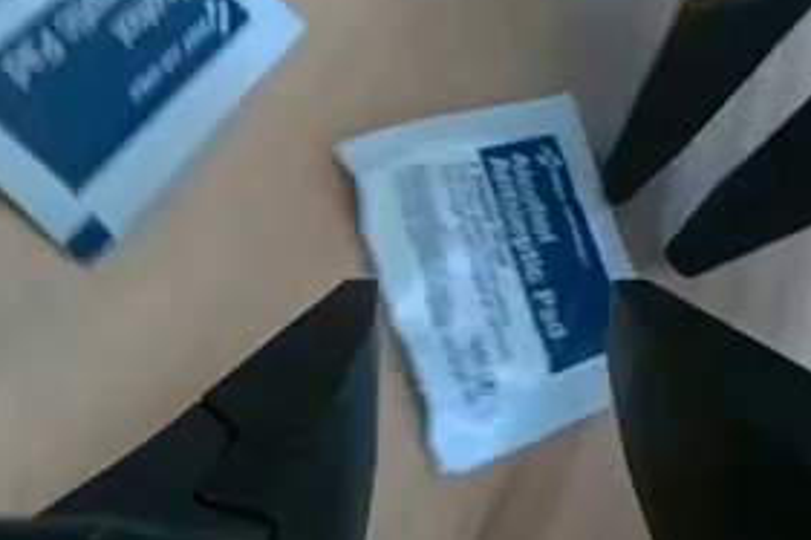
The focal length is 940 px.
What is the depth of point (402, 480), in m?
0.128
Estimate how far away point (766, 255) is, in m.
0.187
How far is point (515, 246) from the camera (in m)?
0.151
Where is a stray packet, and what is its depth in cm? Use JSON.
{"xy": [500, 258], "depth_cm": 14.9}
